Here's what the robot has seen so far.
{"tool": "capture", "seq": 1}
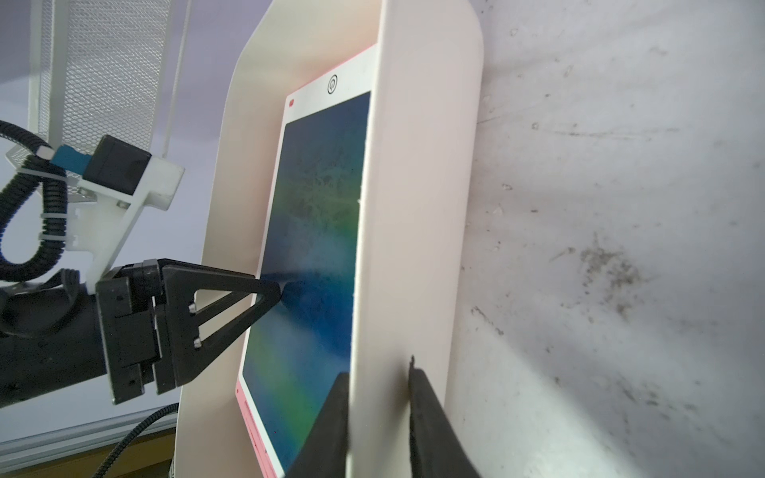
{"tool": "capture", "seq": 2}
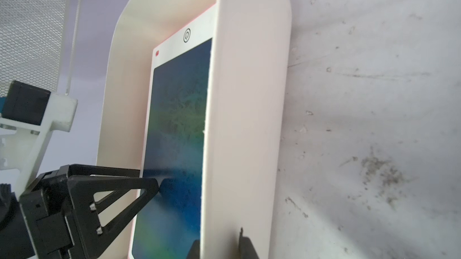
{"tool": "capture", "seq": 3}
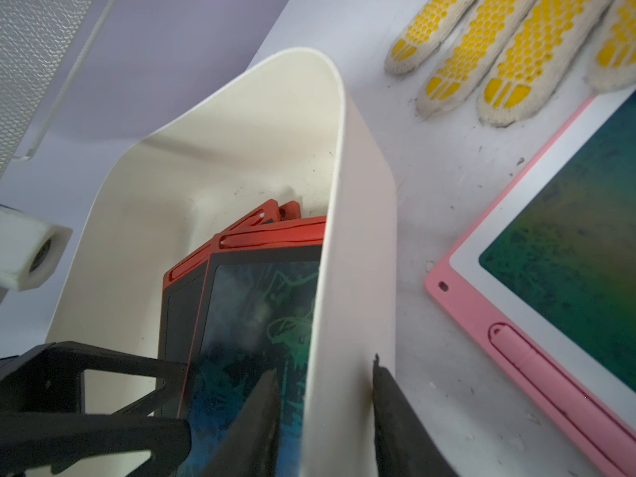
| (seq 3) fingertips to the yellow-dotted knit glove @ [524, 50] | 0.171 metres. |
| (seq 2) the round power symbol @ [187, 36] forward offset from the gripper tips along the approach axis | 0.145 metres. |
